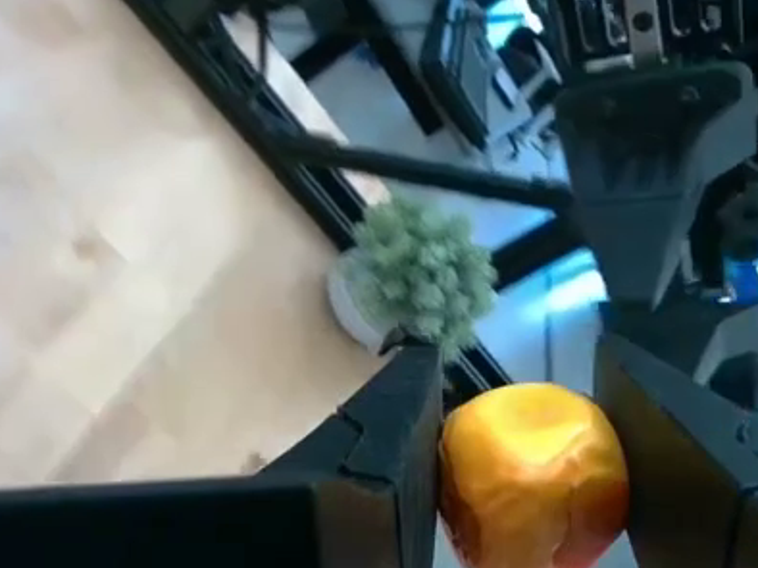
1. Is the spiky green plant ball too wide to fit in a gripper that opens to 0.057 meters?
Yes.
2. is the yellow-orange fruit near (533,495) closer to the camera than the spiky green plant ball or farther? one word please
closer
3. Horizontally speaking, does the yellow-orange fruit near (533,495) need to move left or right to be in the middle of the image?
left
